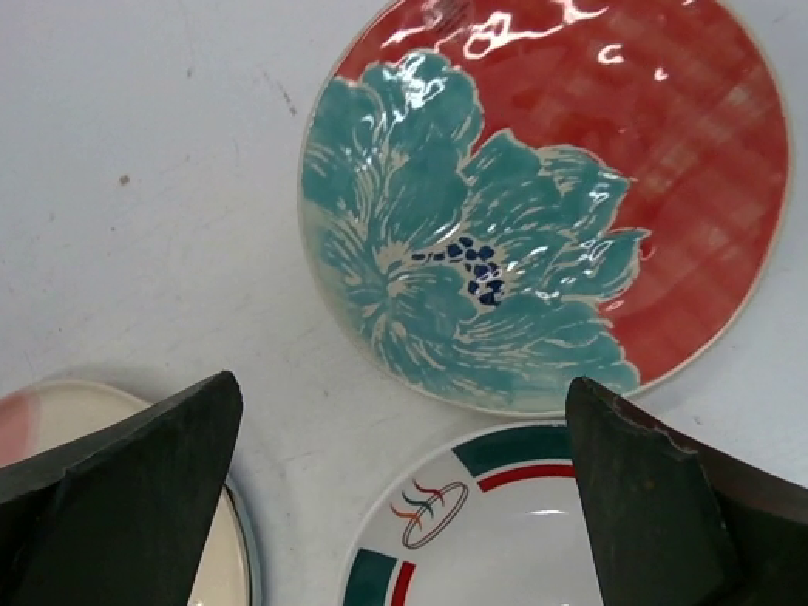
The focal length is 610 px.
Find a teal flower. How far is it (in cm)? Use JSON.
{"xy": [468, 260], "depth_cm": 28.6}
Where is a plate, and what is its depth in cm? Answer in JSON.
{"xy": [544, 164], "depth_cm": 28.1}
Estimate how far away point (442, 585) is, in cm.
28.1
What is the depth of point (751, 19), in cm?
27.1
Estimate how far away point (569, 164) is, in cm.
27.8
